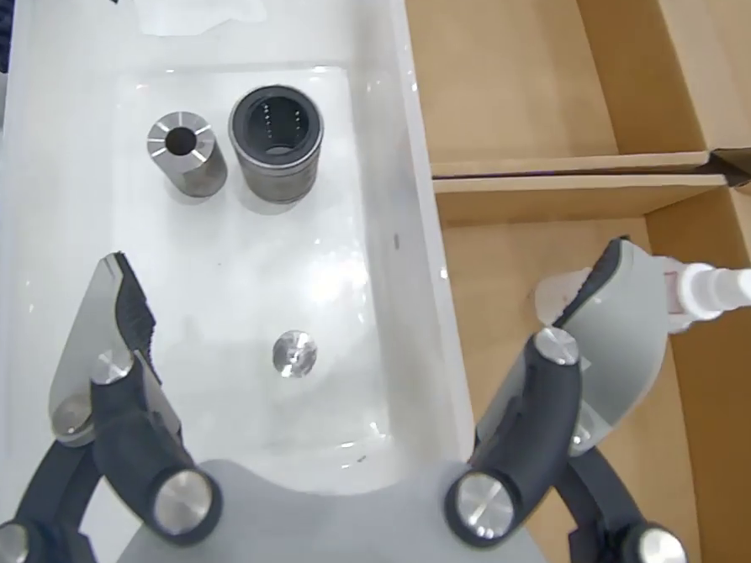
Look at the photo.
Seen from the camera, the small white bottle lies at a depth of 16.2 cm.
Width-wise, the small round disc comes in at 2.8 cm.
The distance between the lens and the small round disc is 25.7 cm.
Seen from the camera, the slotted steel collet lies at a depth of 24.4 cm.
